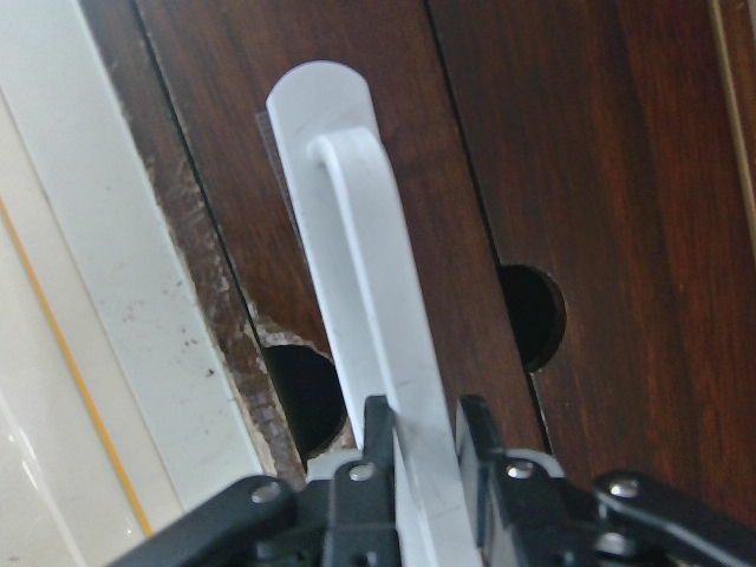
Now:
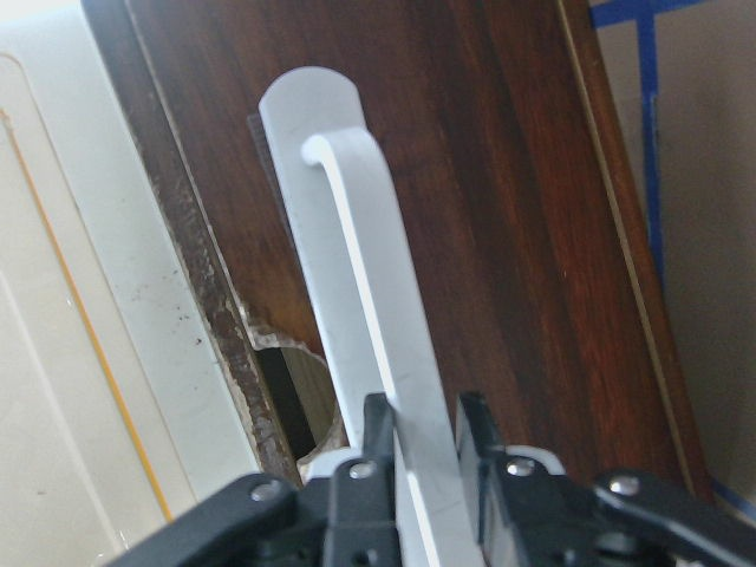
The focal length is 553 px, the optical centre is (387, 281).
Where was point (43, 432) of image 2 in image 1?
[12, 488]
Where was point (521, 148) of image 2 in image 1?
[636, 121]
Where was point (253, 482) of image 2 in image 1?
on the gripper
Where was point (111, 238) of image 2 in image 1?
[93, 238]
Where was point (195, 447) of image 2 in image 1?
hidden
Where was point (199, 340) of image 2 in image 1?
[210, 371]
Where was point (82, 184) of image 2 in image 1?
[52, 167]
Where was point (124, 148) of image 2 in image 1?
[108, 117]
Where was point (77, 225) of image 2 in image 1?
[47, 221]
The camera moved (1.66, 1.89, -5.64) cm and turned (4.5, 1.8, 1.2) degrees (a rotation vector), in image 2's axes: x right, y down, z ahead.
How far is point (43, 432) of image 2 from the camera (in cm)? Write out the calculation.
Same point in image 1: (12, 488)
Lens distortion: small
Without the rotation = (12, 488) rotated by (-4.5, -1.8, -1.2) degrees = (-22, 553)
Disparity in y = 553 - 432 = 121 px
Pixels from centre = 553 - 281 = 272 px
Depth = (focal length * move down - pixels from centre * move ahead) / disparity = (553 * 1.89 - 272 * (-5.64)) / 121 = (1045.17 - (-1534.08)) / 121 = 2579.25 / 121 = 21.3 cm
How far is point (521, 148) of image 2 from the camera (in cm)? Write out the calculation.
Same point in image 1: (636, 121)
Lens distortion: small
Without the rotation = (636, 121) rotated by (-4.5, -1.8, -1.2) degrees = (608, 164)
Disparity in x = 608 - 521 = 87 px
Pixels from centre = 608 - 387 = 221 px
Depth = (focal length * move right - pixels from centre * move ahead) / disparity = (553 * 1.66 - 221 * (-5.64)) / 87 = (917.98 - (-1246.44)) / 87 = 2164.42 / 87 = 24.9 cm
